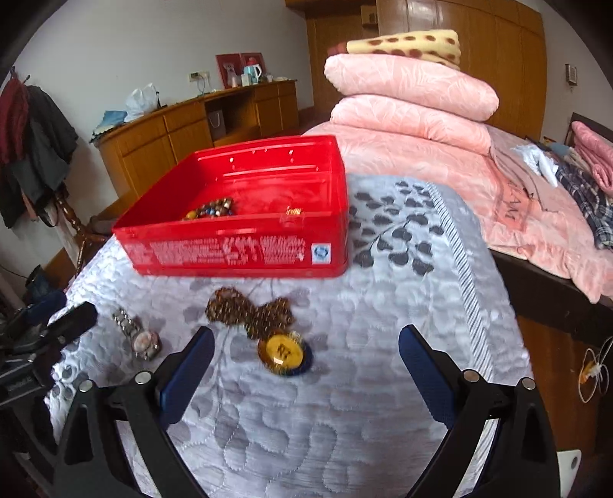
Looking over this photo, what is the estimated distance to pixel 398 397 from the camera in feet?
0.42

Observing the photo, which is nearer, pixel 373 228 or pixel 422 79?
pixel 373 228

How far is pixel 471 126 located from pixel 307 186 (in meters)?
0.72

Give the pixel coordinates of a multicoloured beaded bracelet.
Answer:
[210,209]

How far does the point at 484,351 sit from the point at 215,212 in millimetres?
330

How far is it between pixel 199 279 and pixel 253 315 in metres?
0.08

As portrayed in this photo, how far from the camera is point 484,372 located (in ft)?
0.41

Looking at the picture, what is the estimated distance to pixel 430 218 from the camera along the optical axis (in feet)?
0.86

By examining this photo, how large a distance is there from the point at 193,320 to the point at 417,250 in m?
0.23

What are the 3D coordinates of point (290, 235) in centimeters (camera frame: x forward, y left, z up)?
(17.8, 1.2, 1.9)

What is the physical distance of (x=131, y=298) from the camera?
20.7 centimetres

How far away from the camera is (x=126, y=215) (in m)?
0.21

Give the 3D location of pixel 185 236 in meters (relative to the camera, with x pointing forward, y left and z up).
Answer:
(0.183, 0.104, 0.022)

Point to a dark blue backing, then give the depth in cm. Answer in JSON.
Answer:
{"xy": [303, 364], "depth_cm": 15.0}

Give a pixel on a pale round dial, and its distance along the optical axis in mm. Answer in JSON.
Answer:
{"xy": [143, 343], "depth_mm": 161}

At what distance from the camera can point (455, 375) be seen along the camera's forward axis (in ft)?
0.21

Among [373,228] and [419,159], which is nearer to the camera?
[373,228]

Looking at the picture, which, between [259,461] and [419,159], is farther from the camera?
[419,159]

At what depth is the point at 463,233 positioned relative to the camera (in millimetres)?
239

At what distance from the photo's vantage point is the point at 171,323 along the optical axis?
0.606 feet
